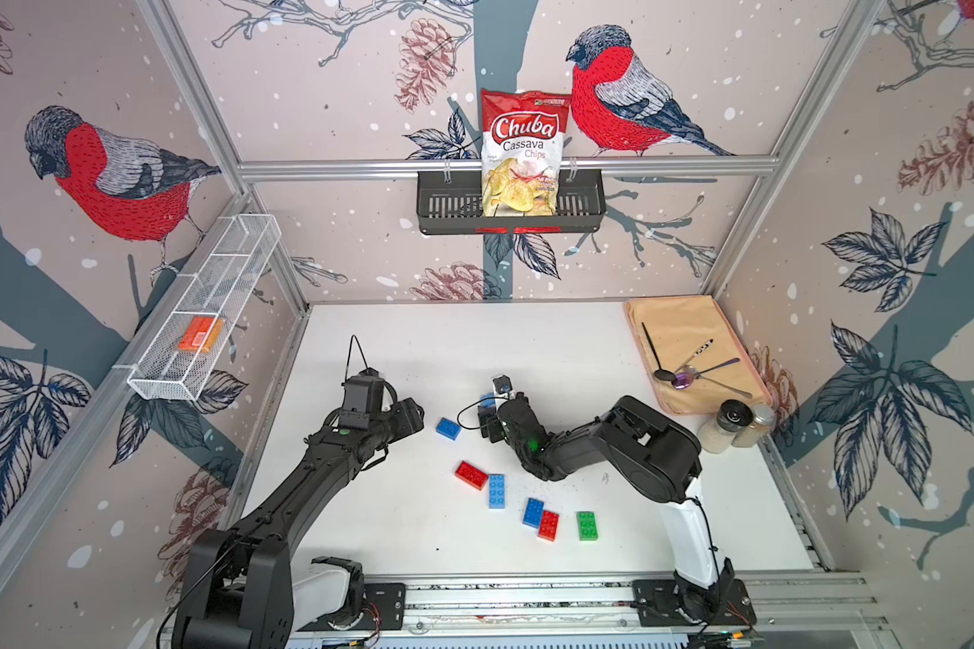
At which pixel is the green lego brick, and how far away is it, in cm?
(587, 529), 81.7 cm
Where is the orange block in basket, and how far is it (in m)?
(199, 336), 0.722 m
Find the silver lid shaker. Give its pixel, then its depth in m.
(764, 415), 0.869 m
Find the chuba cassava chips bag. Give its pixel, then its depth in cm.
(524, 132), 86.1 cm
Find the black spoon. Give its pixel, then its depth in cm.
(662, 374), 106.3 cm
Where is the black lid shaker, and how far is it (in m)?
(736, 408), 0.869 m
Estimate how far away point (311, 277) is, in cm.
121.7
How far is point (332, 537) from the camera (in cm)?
85.2
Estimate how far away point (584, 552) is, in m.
0.812
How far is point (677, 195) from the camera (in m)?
1.055
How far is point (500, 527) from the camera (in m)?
0.843
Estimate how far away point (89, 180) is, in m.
0.623
